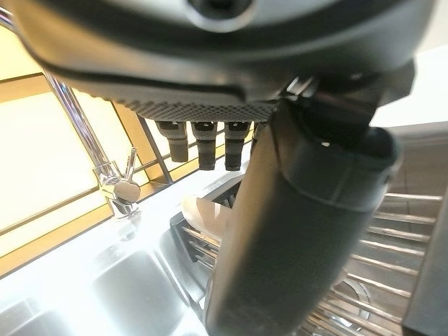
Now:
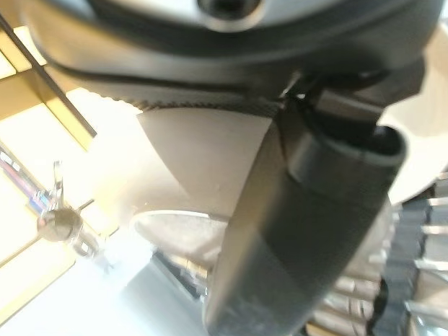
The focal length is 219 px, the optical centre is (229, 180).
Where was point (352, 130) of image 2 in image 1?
on the gripper
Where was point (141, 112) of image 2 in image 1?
[238, 176]
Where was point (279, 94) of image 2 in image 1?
on the gripper
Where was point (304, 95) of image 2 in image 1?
on the gripper
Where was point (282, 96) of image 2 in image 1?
on the gripper
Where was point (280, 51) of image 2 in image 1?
on the gripper
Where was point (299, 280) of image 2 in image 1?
on the gripper
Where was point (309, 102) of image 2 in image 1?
on the gripper
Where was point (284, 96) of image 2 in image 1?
on the gripper
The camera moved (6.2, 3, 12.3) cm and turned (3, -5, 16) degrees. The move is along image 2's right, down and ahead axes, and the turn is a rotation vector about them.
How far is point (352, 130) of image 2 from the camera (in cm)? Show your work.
Match in image 1: it moves with the camera, so can't triangulate
Estimated depth ≈ 5.3 cm
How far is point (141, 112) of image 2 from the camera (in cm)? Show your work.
Match in image 1: (238, 176)
Lens distortion: small
With the camera's turn undone = (238, 176) rotated by (-3, 5, -16) degrees = (257, 182)
Parallax in x = 257 − 141 = 116 px
Pixels from centre = 257 − 229 = 28 px
Depth = (focal length × move right − pixels from centre × move ahead) / parallax = (219 × 6.2 − 28 × 12.3) / 116 = (1357.8 − 344.4) / 116 = 1013.4 / 116 = 8.7 cm
